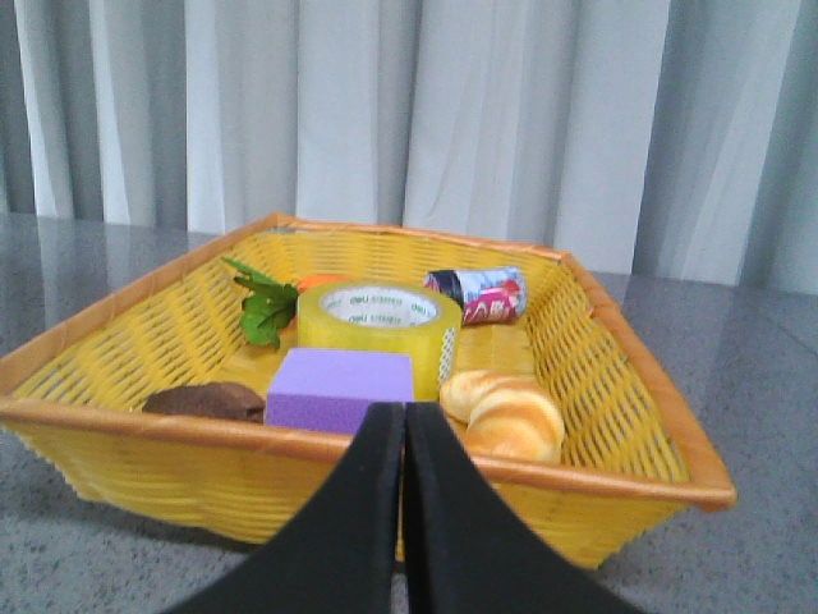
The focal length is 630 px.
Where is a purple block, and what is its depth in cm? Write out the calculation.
Position in the image: (322, 389)
Edges: (271, 385), (413, 396)
Span in the image = √((413 − 271)² + (396 − 385)²) = 142 px
True span ≈ 5.9 cm
Depth = focal length × true span / span in the image = 630 × 5.9 / 142 = 26.2 cm
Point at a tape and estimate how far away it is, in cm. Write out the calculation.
Position in the image: (376, 316)
Edges: (306, 290), (454, 358)
Span in the image = √((454 − 306)² + (358 − 290)²) = 163 px
True span ≈ 11.2 cm
Depth = focal length × true span / span in the image = 630 × 11.2 / 163 = 43.3 cm
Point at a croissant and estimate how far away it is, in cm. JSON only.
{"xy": [513, 416], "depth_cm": 31.1}
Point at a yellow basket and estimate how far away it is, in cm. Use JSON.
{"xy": [640, 461], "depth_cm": 27.6}
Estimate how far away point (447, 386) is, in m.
0.383
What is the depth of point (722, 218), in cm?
71.5
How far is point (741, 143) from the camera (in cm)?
68.3
